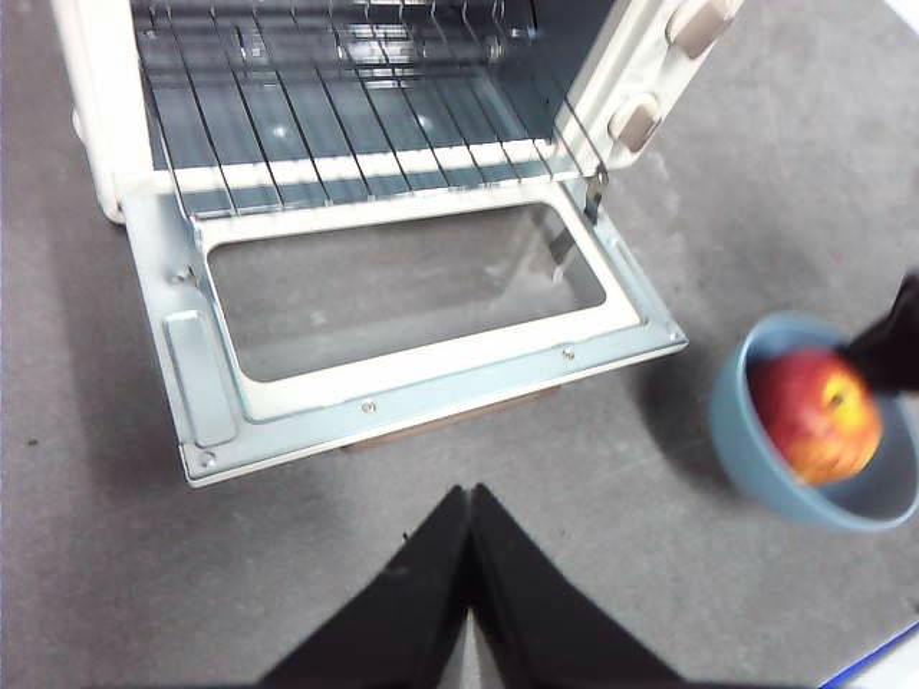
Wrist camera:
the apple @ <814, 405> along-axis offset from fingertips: 23.3 cm
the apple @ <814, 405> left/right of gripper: right
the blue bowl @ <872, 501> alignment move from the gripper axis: right by 23.0 cm and down by 14.5 cm
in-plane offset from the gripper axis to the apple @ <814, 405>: right by 19.5 cm and down by 9.2 cm
